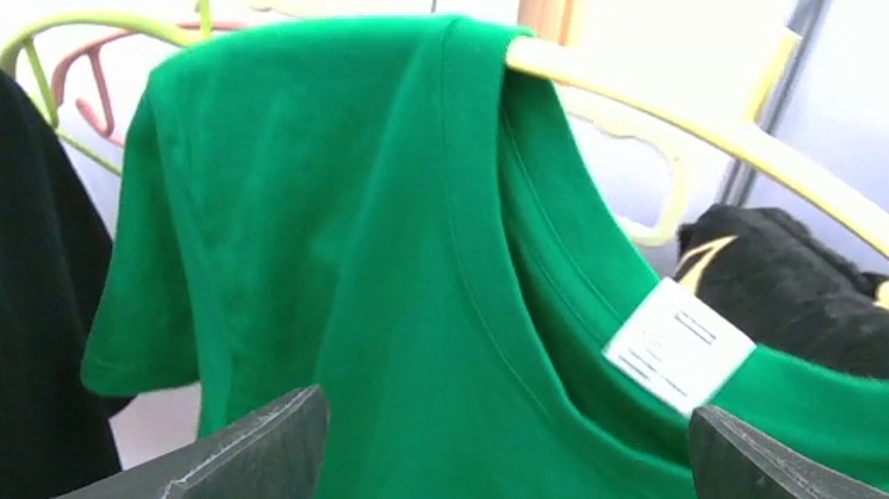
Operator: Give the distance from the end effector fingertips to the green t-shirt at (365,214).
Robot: ~0.096 meters
